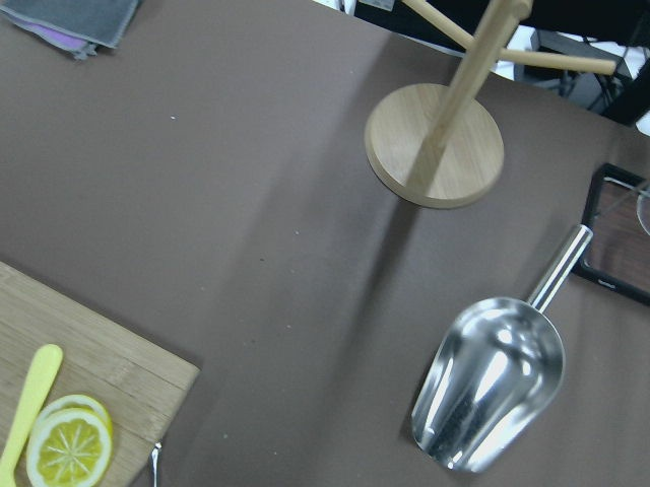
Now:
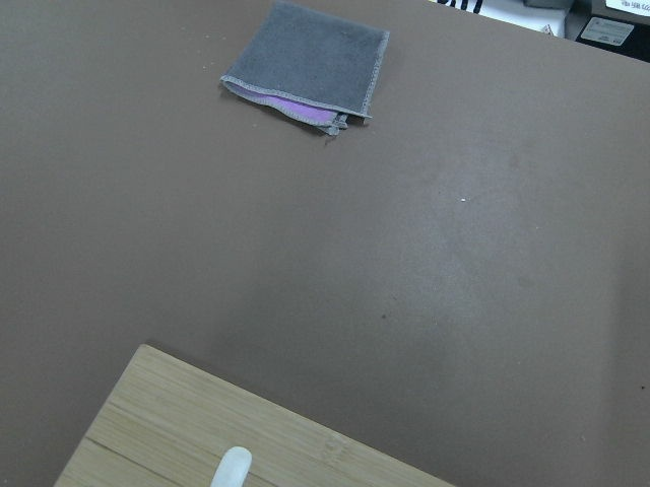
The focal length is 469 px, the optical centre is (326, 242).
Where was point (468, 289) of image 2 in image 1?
[155, 182]
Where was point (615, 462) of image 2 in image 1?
[224, 304]
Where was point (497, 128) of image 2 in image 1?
[221, 64]
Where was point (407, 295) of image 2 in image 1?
[105, 183]
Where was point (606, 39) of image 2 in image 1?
[378, 4]
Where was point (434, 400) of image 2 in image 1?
[101, 255]
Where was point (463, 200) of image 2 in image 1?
[174, 117]
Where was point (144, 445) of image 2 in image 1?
out of view
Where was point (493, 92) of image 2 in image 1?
[228, 36]
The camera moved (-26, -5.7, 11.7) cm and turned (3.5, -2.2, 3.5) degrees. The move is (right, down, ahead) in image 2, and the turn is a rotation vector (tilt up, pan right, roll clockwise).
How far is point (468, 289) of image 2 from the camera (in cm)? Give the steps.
In image 1: (155, 182)
Lens distortion: small
With the camera's turn undone = (155, 182) rotated by (-3.5, 2.2, -3.5) degrees = (174, 221)
Disparity in x = 174 - 468 = -294 px
Pixels from centre = 174 - 326 = -152 px
Depth = (focal length * move right - pixels from centre * move ahead) / disparity = (469 * (-26) - (-152) * 11.7) / (-294) = (-12194 - (-1778.4)) / (-294) = -10415.6 / (-294) = 35.4 cm
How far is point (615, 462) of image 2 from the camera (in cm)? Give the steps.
In image 1: (224, 304)
Lens distortion: small
With the camera's turn undone = (224, 304) rotated by (-3.5, 2.2, -3.5) degrees = (247, 338)
Disparity in x = 247 - 615 = -368 px
Pixels from centre = 247 - 326 = -79 px
Depth = (focal length * move right - pixels from centre * move ahead) / disparity = (469 * (-26) - (-79) * 11.7) / (-368) = (-12194 - (-924.3)) / (-368) = -11269.7 / (-368) = 30.6 cm
